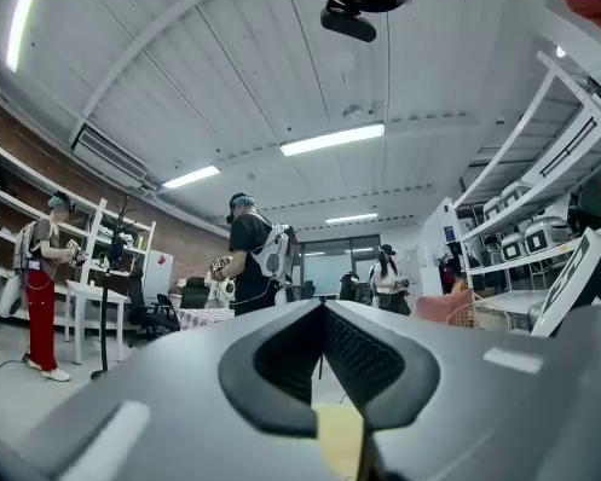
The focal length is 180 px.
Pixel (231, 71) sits 1.3 m from the camera.
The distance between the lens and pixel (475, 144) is 1.9 m.
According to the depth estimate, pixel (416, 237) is 4.9 m from the camera.
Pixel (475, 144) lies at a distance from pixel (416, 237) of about 3.4 m.
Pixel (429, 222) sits 4.8 m from the camera.
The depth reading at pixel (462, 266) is 4.0 m.
